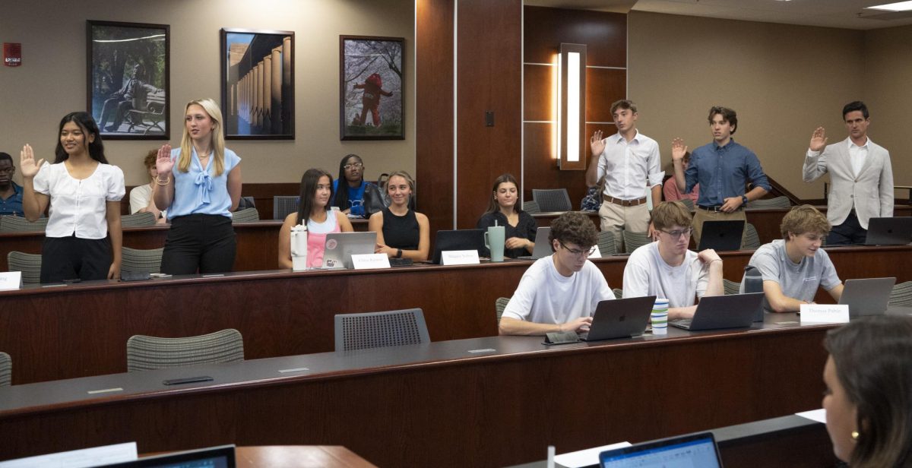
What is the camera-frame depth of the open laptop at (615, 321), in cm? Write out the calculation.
Opposite edges: (585, 340), (655, 297)
Actual size across the line of sight ~ 30.6 cm
Size in the image = sqrt((655 - 585)**2 + (340 - 297)**2) = 82 px
Focal length ~ 900 px
Depth = focal length * actual size / size in the image = 900 * 30.6 / 82 = 335.9 cm
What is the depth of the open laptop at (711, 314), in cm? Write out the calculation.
Opposite edges: (671, 323), (761, 316)
Actual size across the line of sight ~ 35.6 cm
Size in the image = sqrt((761 - 671)**2 + (323 - 316)**2) = 90 px
Depth = focal length * actual size / size in the image = 900 * 35.6 / 90 = 356.0 cm
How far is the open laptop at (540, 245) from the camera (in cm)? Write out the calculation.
Opposite edges: (540, 226), (541, 258)
Actual size across the line of sight ~ 18.9 cm
Size in the image = sqrt((541 - 540)**2 + (258 - 226)**2) = 32 px
Depth = focal length * actual size / size in the image = 900 * 18.9 / 32 = 531.6 cm
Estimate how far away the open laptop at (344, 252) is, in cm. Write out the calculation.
Opposite edges: (324, 250), (375, 250)
Actual size across the line of sight ~ 27.7 cm
Size in the image = 375 - 324 = 51 px
Depth = focal length * actual size / size in the image = 900 * 27.7 / 51 = 488.8 cm
